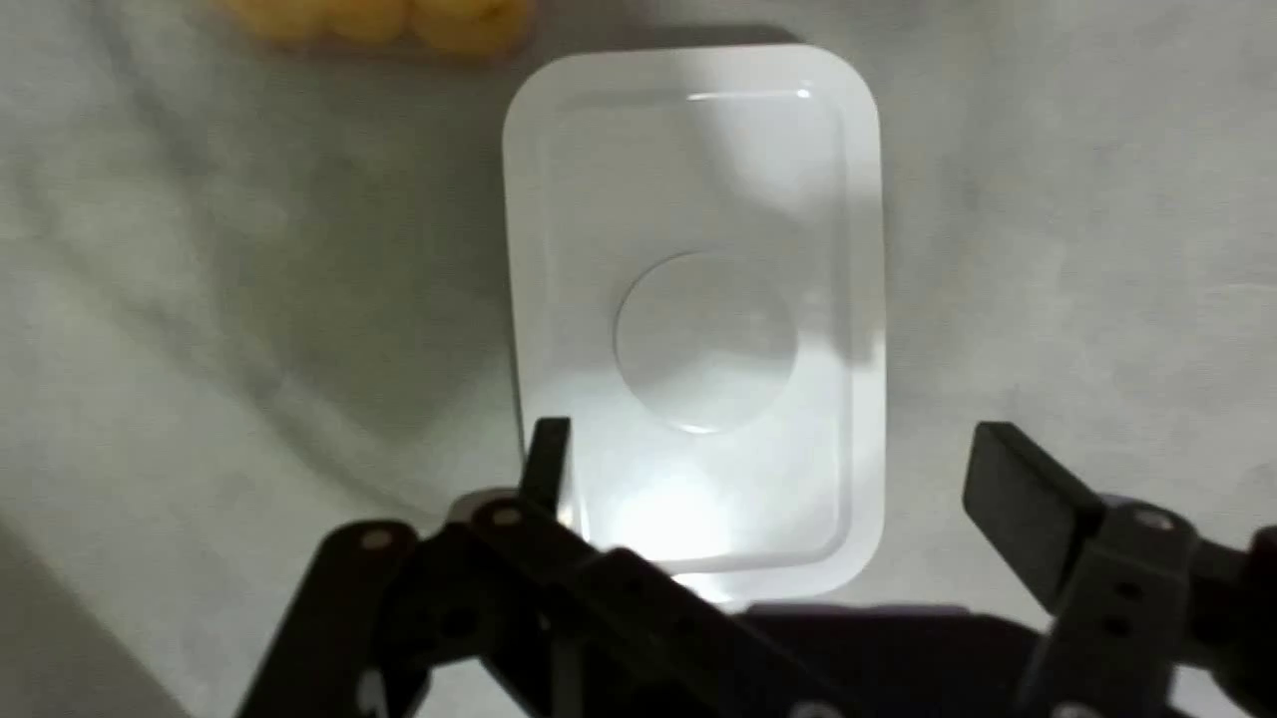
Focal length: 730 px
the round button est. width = 6.1 centimeters.
